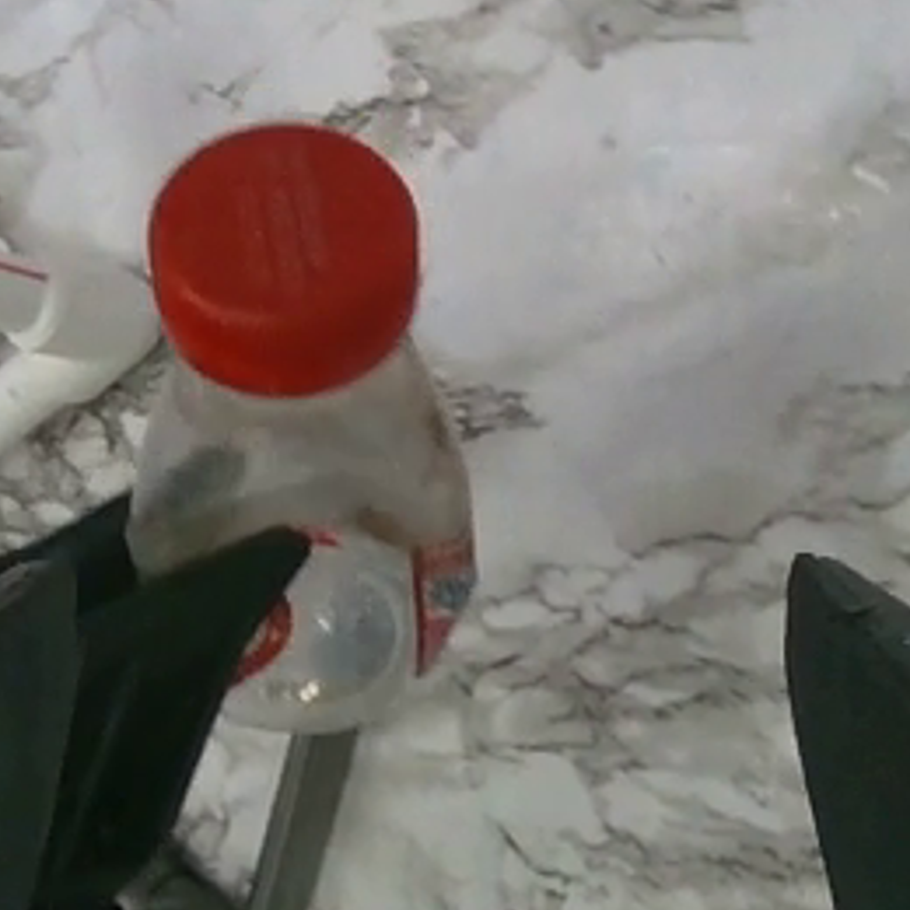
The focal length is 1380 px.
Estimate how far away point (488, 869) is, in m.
0.437
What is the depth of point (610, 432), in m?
0.383
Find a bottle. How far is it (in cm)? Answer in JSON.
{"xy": [295, 418], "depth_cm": 21.4}
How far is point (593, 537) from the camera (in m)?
0.392
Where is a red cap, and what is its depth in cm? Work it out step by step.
Pixel: (285, 243)
Edge pixels: (283, 124), (283, 393)
Size in the image = 393 - 124 = 269 px
Actual size ≈ 4.1 cm
Distance = focal length × actual size / size in the image = 1380 × 4.1 / 269 = 21.0 cm
